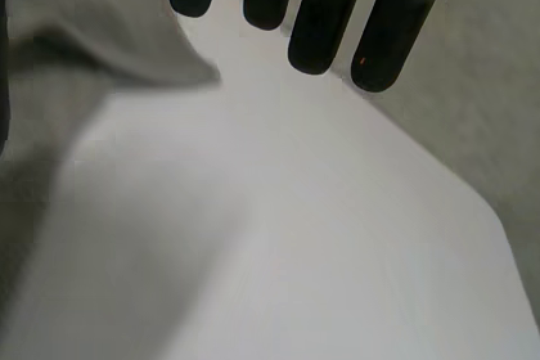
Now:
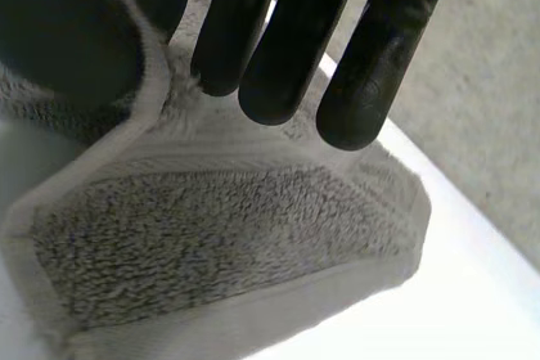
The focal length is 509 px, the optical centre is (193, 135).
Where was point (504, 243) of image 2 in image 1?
[372, 108]
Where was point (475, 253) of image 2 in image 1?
[343, 118]
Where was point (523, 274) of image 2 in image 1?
[385, 128]
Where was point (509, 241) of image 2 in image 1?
[378, 106]
